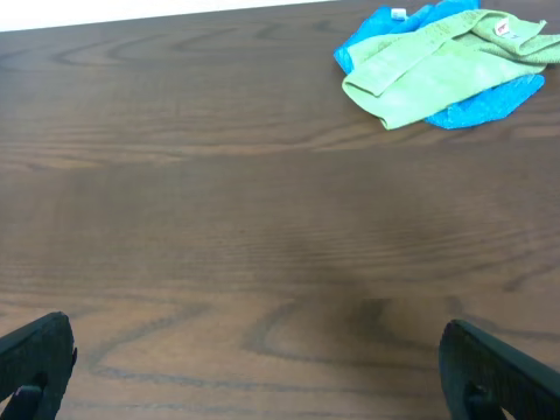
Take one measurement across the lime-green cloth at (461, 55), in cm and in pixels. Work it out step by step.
Physical size: about 25.7 cm
Opposite edges: (347, 94), (540, 30)
Size in the image = sqrt((540 - 347)^2 + (94 - 30)^2) = 203 px
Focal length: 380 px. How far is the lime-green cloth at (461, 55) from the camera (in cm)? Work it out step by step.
Depth = focal length * physical size / size in the image = 380 * 25.7 / 203 = 48.1 cm
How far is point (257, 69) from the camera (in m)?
0.54
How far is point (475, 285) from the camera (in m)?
0.32
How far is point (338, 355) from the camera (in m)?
0.30
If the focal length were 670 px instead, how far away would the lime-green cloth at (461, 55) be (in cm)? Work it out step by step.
Depth = focal length * physical size / size in the image = 670 * 25.7 / 203 = 84.8 cm
